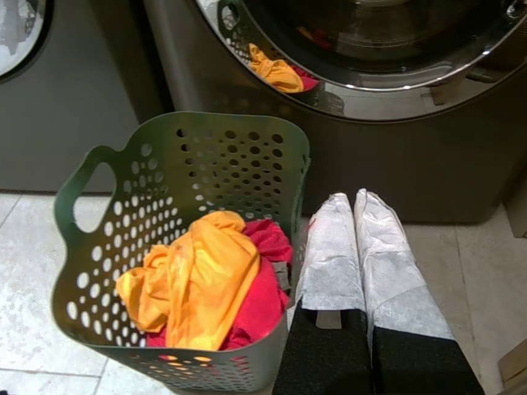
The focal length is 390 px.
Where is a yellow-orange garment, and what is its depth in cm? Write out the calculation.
Location: (184, 291)
Opposite edges: (137, 326), (258, 253)
Size in the image = sqrt((258 - 137)**2 + (326 - 253)**2) = 141 px
Physical size ~ 21.2 cm
Distance = focal length * physical size / size in the image = 390 * 21.2 / 141 = 58.6 cm
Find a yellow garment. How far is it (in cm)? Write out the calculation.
Location: (273, 71)
Opposite edges: (250, 52), (303, 91)
Size in the image = sqrt((303 - 250)**2 + (91 - 52)**2) = 66 px
Physical size ~ 9.7 cm
Distance = focal length * physical size / size in the image = 390 * 9.7 / 66 = 57.3 cm
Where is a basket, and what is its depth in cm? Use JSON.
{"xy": [203, 162], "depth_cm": 70.9}
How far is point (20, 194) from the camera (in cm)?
89.9
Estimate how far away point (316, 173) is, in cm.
78.4
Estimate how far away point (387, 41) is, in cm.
58.5
